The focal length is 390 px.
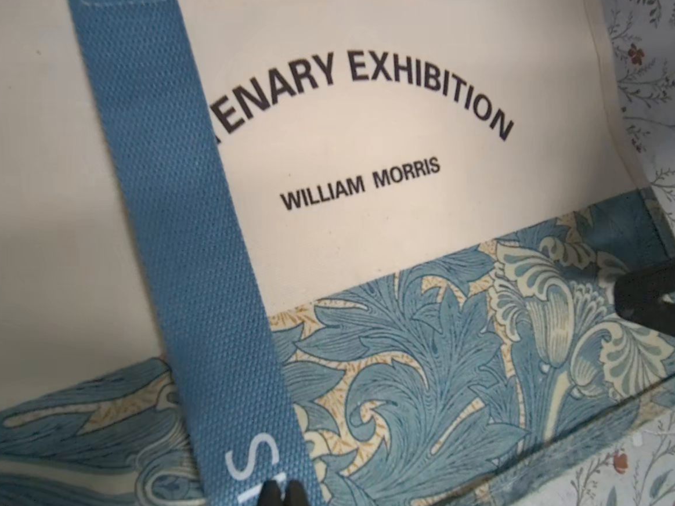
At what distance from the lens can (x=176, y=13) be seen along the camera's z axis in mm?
147

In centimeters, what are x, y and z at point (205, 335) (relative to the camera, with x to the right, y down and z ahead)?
(-4.9, 2.9, 13.8)

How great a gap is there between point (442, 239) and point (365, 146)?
0.185ft

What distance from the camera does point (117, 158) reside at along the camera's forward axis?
13.1 cm

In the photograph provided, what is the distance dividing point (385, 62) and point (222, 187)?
10.1 centimetres

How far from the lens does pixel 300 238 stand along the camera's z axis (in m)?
0.164

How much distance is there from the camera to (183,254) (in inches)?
5.43

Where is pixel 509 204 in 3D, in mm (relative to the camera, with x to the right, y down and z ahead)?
(87, -23, 222)

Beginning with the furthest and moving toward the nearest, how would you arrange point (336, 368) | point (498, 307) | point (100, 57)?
point (498, 307), point (336, 368), point (100, 57)

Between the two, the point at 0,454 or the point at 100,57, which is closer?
the point at 0,454

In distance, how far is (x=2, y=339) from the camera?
0.113 meters

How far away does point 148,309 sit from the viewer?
133 mm

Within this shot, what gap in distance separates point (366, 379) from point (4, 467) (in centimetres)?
13.6

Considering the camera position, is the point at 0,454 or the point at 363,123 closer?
the point at 0,454

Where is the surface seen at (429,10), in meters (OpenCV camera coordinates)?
(0.044, -0.113, 0.212)

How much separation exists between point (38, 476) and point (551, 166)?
0.902 ft

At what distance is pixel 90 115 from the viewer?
0.431 ft

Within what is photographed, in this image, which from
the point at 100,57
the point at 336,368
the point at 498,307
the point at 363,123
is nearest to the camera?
the point at 100,57

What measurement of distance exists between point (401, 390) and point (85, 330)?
0.132 metres

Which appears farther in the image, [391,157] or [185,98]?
[391,157]

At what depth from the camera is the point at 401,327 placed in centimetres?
18.2

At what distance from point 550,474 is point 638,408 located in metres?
0.075

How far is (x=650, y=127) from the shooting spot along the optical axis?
291 mm
